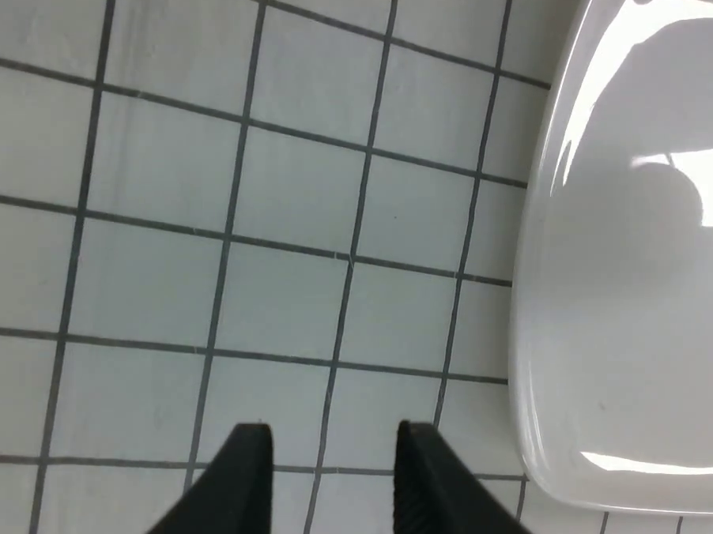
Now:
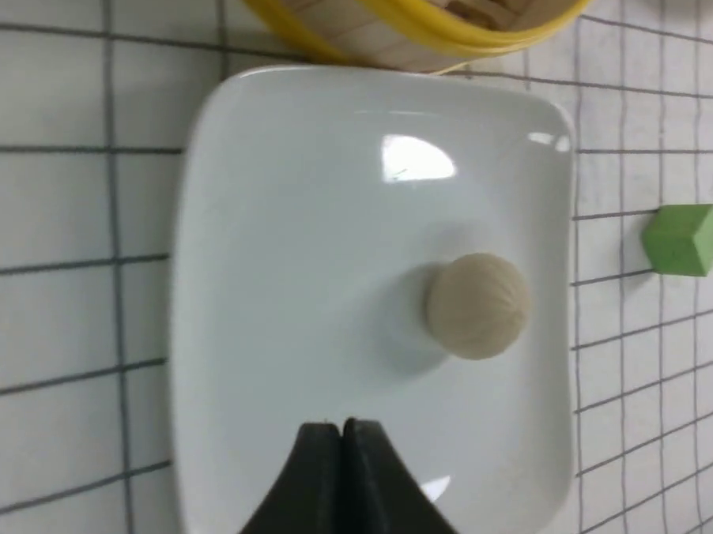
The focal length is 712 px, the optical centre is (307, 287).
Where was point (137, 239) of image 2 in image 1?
[536, 52]
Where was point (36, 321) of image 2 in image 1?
[440, 92]
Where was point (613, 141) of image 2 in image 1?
out of view
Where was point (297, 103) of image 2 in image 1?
out of view
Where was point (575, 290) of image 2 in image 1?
out of view
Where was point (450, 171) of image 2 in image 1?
out of view
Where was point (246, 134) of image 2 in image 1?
out of view
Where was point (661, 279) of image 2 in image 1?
out of view
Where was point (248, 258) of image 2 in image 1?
[631, 101]
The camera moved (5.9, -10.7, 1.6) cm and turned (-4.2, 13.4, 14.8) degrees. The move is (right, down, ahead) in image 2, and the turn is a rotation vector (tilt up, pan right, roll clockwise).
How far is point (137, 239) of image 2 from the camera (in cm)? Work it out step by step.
Match in image 1: (536, 52)
Lens distortion: small
With the camera's turn undone = (536, 52) rotated by (4.2, -13.4, -14.8) degrees = (295, -27)
Shift in y = -27 - 239 = -266 px
Pixels from centre = -27 - 287 = -314 px
Depth = (focal length * move down - pixels from centre * move ahead) / shift = (712 * (-10.7) - (-314) * 1.6) / (-266) = (-7618.4 - (-502.4)) / (-266) = -7116 / (-266) = 26.8 cm
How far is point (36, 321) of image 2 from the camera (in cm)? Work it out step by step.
Match in image 1: (440, 92)
Lens distortion: small
With the camera's turn undone = (440, 92) rotated by (4.2, -13.4, -14.8) degrees = (213, 30)
Shift in y = 30 - 321 = -291 px
Pixels from centre = 30 - 287 = -257 px
Depth = (focal length * move down - pixels from centre * move ahead) / shift = (712 * (-10.7) - (-257) * 1.6) / (-291) = (-7618.4 - (-411.2)) / (-291) = -7207.2 / (-291) = 24.8 cm
